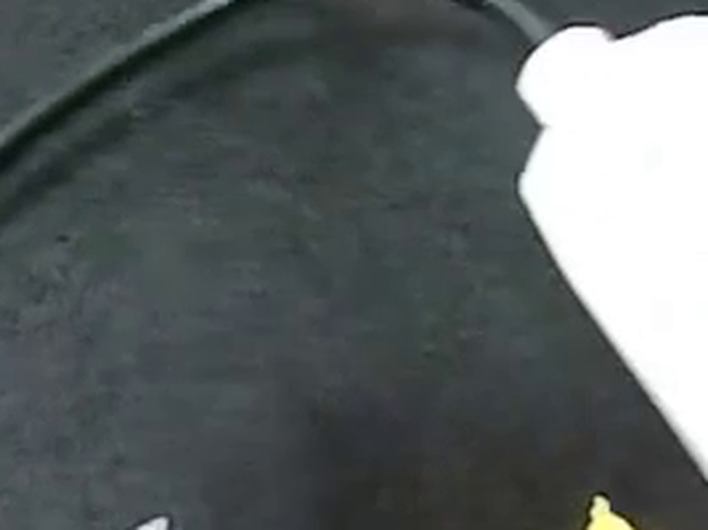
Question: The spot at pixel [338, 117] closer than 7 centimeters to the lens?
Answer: no

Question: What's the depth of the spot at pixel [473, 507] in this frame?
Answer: ~15.5 centimeters

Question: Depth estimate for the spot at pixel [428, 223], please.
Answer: ~16.8 centimeters

